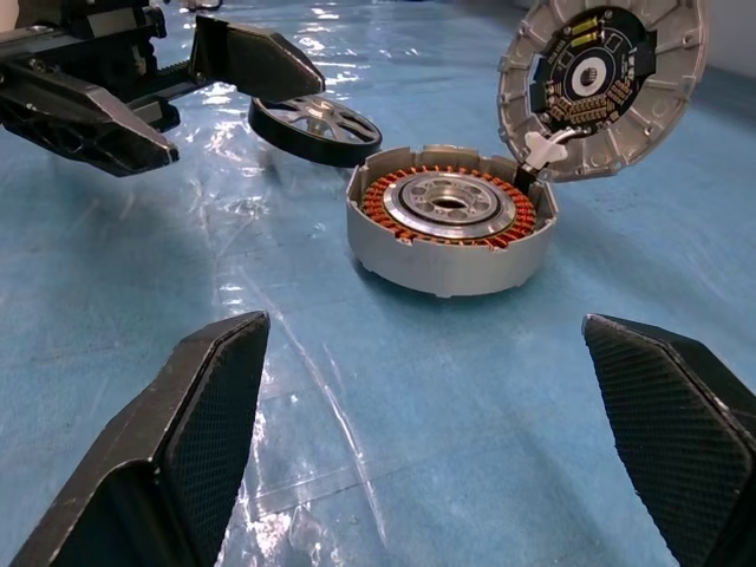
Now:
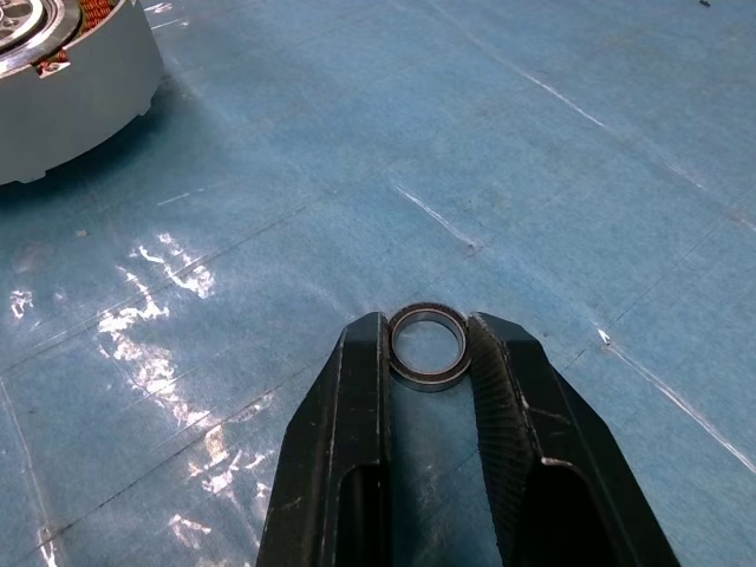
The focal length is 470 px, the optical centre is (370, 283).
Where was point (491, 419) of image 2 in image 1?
on the gripper
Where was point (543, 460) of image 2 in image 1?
on the gripper
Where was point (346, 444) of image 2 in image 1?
on the gripper
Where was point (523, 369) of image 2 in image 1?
on the gripper
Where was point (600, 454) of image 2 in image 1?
on the gripper
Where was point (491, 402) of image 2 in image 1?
on the gripper
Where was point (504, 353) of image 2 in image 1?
on the gripper
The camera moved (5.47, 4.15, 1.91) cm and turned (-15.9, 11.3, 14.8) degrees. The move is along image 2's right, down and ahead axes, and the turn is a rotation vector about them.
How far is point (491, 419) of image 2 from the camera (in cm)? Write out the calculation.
Same point in image 1: it moves with the camera, so can't triangulate
Estimated depth ≈ 8.1 cm
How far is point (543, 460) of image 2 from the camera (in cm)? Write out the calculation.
Same point in image 1: it moves with the camera, so can't triangulate
Estimated depth ≈ 6.2 cm
